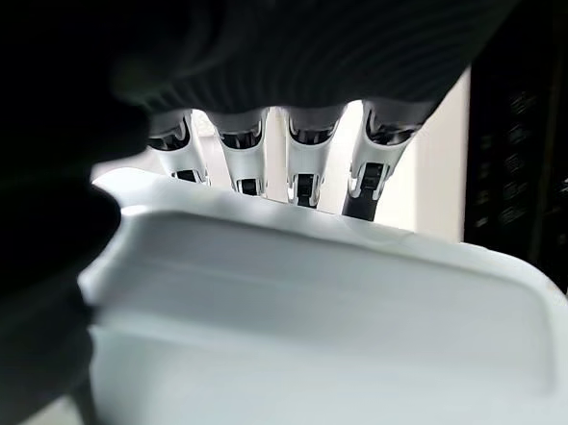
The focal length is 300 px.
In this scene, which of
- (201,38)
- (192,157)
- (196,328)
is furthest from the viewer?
(192,157)

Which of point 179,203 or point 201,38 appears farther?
point 179,203

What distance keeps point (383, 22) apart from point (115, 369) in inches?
4.28

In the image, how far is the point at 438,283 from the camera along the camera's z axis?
10.4 cm

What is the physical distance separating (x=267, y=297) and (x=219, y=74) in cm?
6.0

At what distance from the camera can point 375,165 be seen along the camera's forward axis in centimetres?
12.0

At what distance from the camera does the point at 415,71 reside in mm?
68

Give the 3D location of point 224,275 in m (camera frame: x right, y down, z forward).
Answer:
(-0.018, 0.019, 0.088)

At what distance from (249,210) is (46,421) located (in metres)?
0.081

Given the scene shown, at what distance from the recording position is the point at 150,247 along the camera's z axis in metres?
0.086

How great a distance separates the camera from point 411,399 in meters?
0.089

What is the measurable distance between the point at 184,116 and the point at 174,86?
0.140 ft

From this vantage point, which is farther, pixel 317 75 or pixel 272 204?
pixel 272 204

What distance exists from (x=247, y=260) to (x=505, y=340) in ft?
0.278

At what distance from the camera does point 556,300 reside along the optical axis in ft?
0.360

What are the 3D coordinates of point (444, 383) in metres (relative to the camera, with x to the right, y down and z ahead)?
(0.046, 0.050, 0.090)

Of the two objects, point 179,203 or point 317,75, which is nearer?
point 317,75

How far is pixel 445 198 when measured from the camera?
298mm

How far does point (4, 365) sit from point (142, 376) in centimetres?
3.8

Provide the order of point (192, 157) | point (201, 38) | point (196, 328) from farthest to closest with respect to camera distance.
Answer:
point (192, 157) → point (196, 328) → point (201, 38)

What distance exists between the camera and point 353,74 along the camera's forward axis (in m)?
0.066

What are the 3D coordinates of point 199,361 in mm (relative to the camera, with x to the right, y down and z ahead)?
(-24, 43, 83)

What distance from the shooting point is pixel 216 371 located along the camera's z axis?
0.084 m
